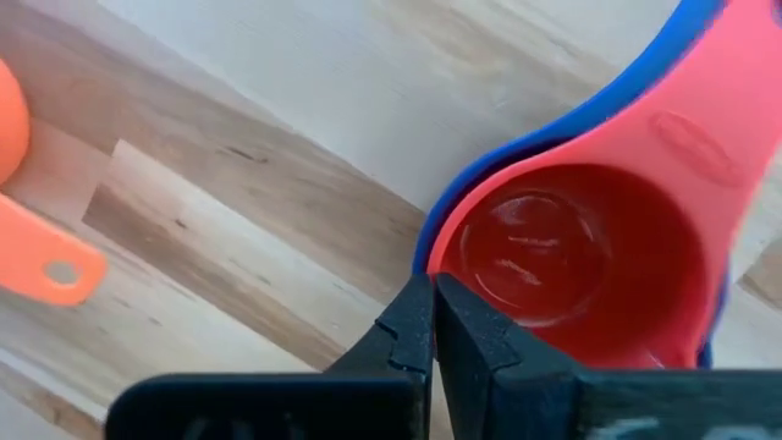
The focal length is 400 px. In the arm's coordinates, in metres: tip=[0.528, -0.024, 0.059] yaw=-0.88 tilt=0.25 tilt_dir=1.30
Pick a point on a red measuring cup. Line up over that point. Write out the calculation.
Red measuring cup: at (574, 256)
Where the gripper would land: (442, 251)
Gap right in the image: about 0.051 m
Gap up in the image: about -0.002 m
Image right, in the arm's axes = (cos(yaw), sin(yaw)) = (cos(-0.88), sin(-0.88)) = (0.637, -0.771)
Image up, in the arm's axes = (-sin(yaw), cos(yaw)) = (0.771, 0.637)
Move = gap right * image right + gap up * image up = 0.051 * (0.637, -0.771) + (-0.002) * (0.771, 0.637) = (0.031, -0.041) m
New position = tip + move = (0.528, -0.024) + (0.031, -0.041) = (0.559, -0.065) m
Distance to move = sqrt(0.031^2 + (-0.041)^2) = 0.051 m
Lined up already (within 0.02 m)? 0.051 >= 0.02, so no
